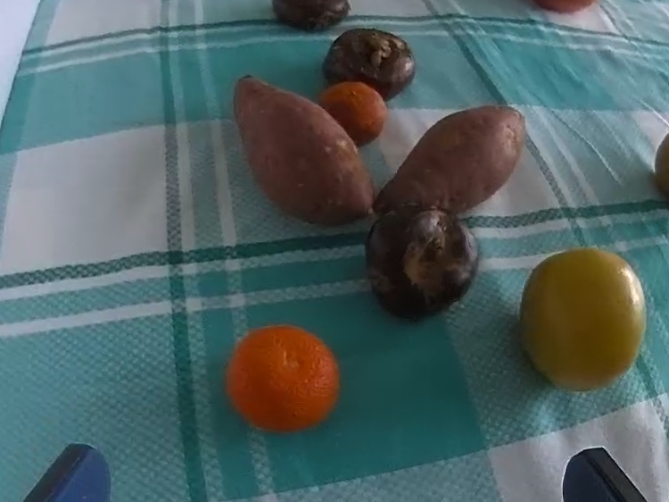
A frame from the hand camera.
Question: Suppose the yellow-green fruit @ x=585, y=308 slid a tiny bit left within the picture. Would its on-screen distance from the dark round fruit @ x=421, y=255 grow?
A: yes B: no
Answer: B

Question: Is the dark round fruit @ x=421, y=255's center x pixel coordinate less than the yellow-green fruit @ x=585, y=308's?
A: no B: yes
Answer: B

